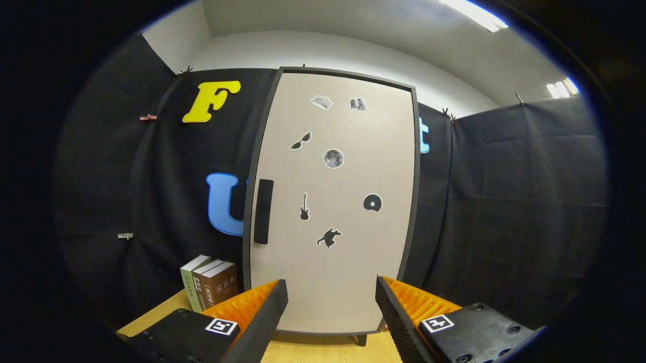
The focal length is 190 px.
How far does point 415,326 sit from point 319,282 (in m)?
0.37

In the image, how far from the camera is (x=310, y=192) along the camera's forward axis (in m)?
0.39

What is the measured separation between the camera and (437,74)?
1.33 metres

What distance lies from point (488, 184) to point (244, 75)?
151.7 centimetres

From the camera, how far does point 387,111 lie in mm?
420

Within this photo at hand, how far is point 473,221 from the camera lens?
783 millimetres

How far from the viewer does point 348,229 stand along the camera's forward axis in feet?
1.29

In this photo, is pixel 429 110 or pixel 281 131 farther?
pixel 429 110

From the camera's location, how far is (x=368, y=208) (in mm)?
399

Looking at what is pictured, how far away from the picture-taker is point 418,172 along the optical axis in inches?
16.09

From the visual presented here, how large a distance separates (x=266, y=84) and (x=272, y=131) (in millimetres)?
731

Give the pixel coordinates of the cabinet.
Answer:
(332, 202)

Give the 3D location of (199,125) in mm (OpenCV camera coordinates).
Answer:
(-665, -363, 845)

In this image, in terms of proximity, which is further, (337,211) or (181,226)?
(181,226)

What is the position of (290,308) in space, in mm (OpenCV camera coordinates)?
(-87, 359, 375)

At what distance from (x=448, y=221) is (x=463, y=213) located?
0.438 feet

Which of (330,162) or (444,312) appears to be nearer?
(444,312)

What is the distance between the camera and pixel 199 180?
824 mm
